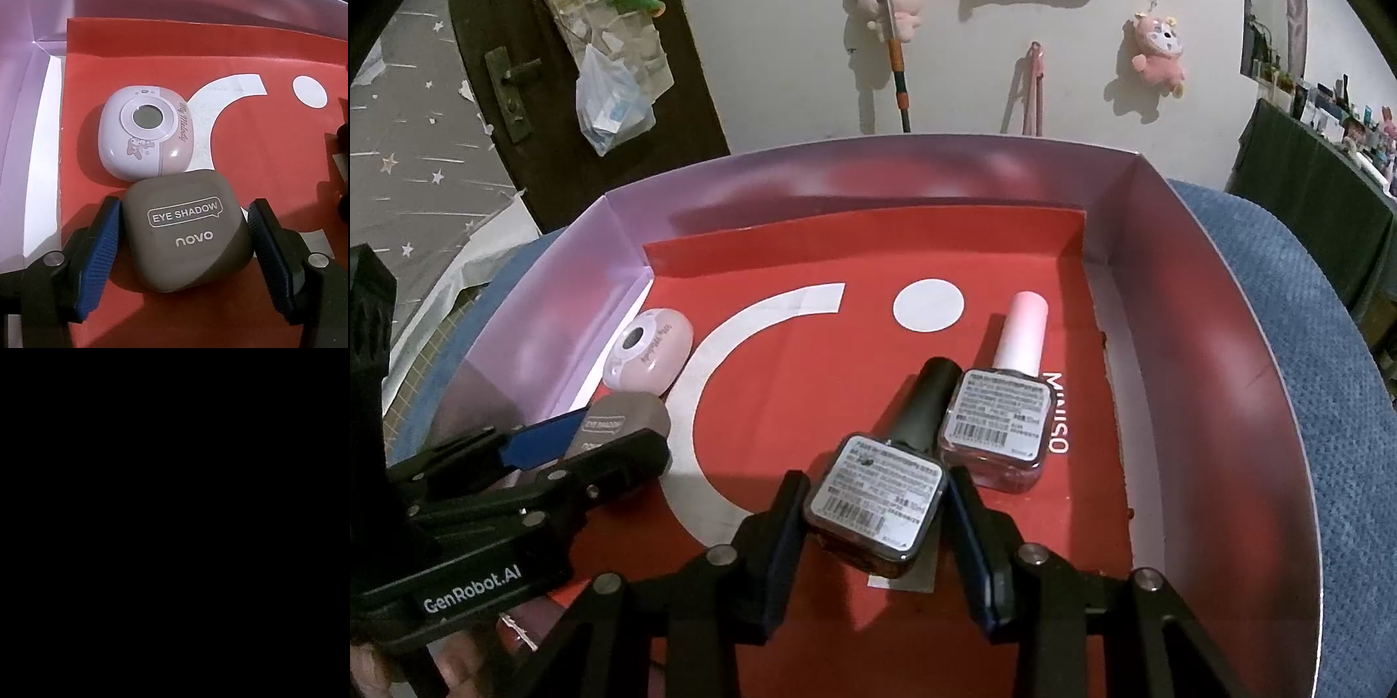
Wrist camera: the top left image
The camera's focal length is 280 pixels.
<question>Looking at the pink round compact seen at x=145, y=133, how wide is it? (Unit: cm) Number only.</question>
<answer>4.5</answer>
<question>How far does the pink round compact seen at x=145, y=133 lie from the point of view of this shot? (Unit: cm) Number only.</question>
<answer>12.6</answer>
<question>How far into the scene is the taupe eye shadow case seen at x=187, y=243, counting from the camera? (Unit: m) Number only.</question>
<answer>0.101</answer>
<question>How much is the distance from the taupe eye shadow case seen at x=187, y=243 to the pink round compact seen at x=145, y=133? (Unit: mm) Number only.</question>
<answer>51</answer>
